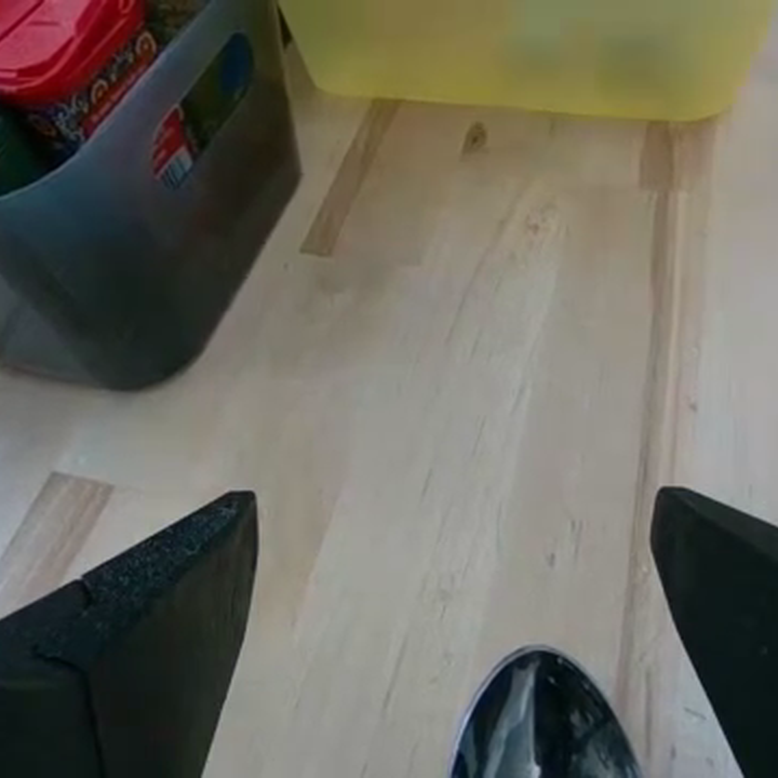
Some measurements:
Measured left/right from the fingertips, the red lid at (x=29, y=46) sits 10.2cm to the left.
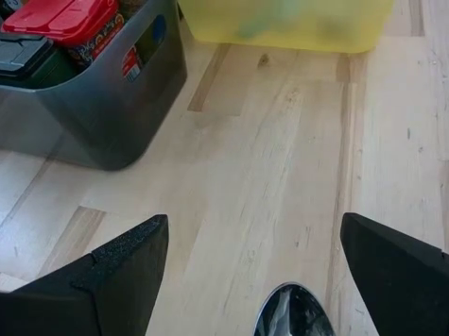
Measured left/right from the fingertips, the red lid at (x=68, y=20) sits 10.2cm to the left.
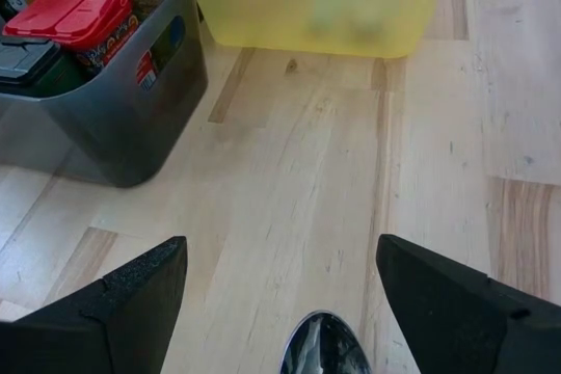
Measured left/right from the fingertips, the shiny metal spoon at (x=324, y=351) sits 1.8cm to the right.
